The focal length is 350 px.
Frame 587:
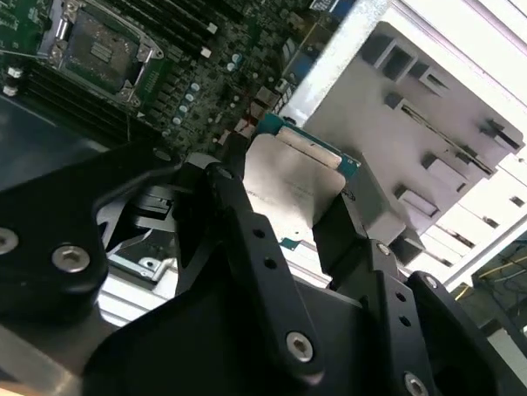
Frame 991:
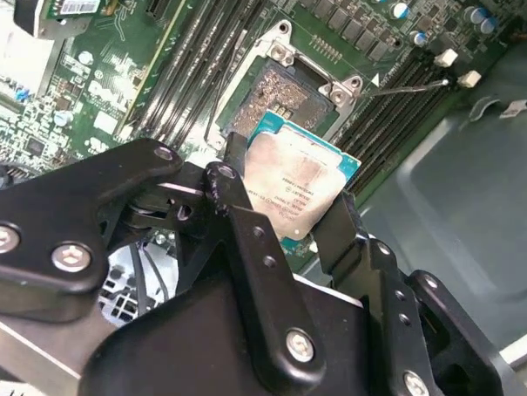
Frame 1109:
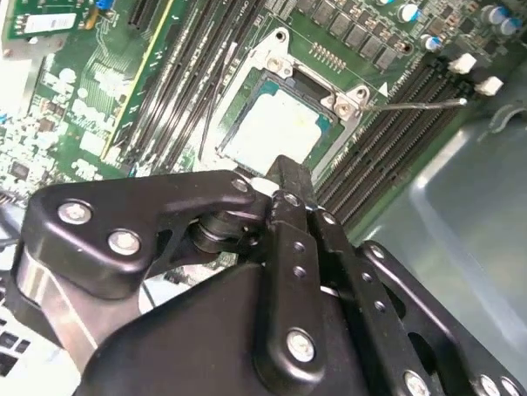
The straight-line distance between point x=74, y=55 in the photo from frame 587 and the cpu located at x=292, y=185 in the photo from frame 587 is 12 inches.
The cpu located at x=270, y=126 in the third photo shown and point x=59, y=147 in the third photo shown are 5 inches apart.
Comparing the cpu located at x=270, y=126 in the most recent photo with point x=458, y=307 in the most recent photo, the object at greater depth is the cpu located at x=270, y=126 in the most recent photo.
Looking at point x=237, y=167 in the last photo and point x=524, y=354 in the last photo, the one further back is point x=237, y=167 in the last photo.
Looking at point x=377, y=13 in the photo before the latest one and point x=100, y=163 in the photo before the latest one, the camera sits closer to point x=100, y=163 in the photo before the latest one.
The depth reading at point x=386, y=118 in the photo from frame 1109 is 8 inches.
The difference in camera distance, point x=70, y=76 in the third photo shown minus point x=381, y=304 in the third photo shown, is 4 inches.
